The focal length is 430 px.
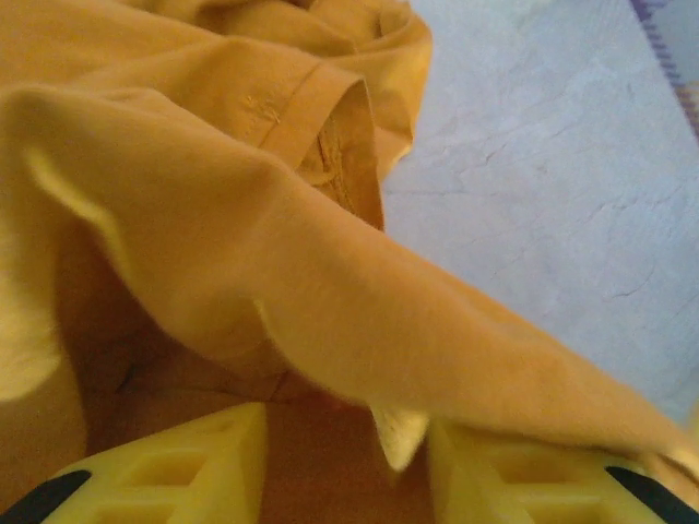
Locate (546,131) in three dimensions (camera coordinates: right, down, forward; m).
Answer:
(0.151, -0.098, 0.315)

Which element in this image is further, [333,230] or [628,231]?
[628,231]

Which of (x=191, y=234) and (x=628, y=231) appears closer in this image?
(x=191, y=234)

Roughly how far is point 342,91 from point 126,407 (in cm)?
13.2

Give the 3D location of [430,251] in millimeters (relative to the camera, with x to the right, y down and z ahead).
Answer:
(48, -7, 237)

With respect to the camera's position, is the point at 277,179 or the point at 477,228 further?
the point at 477,228

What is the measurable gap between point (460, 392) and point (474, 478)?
1.3 centimetres

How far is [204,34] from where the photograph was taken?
157mm

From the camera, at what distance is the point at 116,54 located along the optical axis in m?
0.144

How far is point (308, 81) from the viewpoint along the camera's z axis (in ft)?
0.505

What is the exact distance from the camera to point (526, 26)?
1.106ft

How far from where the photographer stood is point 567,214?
0.993 feet

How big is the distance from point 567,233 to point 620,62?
219 millimetres

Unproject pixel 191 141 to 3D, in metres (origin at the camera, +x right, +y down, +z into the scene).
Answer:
(-0.028, -0.023, 0.080)

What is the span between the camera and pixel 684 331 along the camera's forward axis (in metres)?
0.337

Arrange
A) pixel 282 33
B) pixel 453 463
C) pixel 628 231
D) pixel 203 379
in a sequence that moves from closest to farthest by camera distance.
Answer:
pixel 453 463 → pixel 203 379 → pixel 282 33 → pixel 628 231

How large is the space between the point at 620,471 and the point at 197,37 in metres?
0.174

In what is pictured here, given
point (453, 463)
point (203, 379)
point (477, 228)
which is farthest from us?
point (477, 228)

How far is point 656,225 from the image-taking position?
0.357 metres

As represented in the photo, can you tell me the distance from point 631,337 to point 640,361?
1.8cm

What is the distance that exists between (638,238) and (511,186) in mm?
140

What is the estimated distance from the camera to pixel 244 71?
5.85 inches

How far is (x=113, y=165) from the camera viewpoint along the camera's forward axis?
7.8 cm
